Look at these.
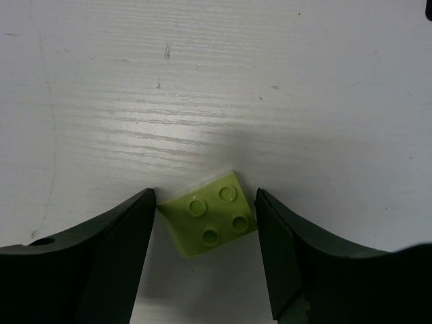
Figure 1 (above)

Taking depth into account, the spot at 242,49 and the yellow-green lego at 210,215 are 9 cm apart.
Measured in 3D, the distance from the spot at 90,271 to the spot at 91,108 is 10 cm.
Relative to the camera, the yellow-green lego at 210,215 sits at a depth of 13 cm.
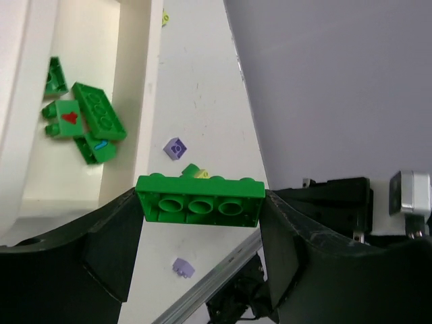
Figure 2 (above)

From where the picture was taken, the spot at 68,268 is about 7 cm away.
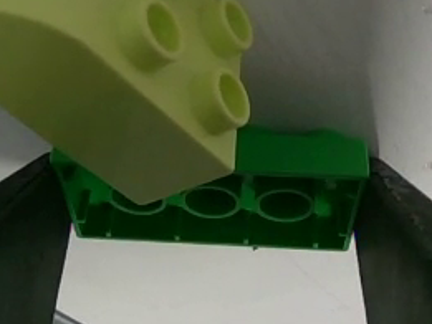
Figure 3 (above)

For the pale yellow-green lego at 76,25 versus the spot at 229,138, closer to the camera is the pale yellow-green lego at 76,25.
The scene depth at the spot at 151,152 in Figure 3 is 10 cm.
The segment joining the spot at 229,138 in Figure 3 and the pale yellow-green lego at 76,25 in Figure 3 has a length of 3 cm.
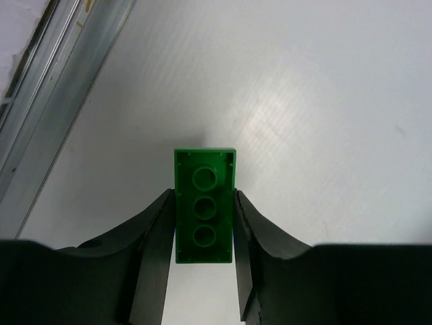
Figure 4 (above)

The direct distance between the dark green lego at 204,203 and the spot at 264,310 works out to 8 cm.
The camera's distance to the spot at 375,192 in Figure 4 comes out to 21 cm.
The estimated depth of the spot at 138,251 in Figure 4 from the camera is 7 cm.
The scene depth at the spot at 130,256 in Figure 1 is 11 cm.
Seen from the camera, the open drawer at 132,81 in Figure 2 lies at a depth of 27 cm.
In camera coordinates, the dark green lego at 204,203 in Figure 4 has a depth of 14 cm.
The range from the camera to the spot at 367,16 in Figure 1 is 14 cm.
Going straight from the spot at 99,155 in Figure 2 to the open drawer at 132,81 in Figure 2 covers 8 cm.
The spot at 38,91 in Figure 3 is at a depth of 9 cm.
